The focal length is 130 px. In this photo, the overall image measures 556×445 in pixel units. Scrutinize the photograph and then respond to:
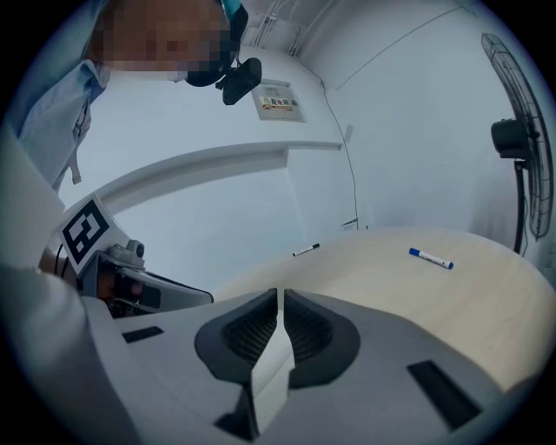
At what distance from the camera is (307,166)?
111.2 cm

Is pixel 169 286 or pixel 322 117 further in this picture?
pixel 322 117

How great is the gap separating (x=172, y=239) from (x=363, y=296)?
1045mm

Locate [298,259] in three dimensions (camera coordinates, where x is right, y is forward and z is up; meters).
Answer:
(0.077, 0.583, -0.168)

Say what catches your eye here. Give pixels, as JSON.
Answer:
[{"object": "table", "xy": [453, 295]}]

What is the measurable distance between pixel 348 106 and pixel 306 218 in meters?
1.304

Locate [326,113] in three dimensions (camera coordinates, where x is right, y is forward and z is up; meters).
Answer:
(0.501, 1.191, 1.223)

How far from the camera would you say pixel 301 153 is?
1.086 meters

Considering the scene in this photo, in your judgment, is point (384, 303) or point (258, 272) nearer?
point (384, 303)

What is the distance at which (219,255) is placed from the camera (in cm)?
87.1

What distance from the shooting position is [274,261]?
2.156ft

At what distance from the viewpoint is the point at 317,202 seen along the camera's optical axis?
1154mm

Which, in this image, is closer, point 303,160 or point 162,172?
point 162,172

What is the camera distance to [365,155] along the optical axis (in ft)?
3.620

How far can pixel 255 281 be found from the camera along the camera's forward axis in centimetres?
48.4

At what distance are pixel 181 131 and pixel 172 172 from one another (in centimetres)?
28.8

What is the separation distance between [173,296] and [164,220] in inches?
36.87

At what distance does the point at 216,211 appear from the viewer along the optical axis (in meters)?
0.877
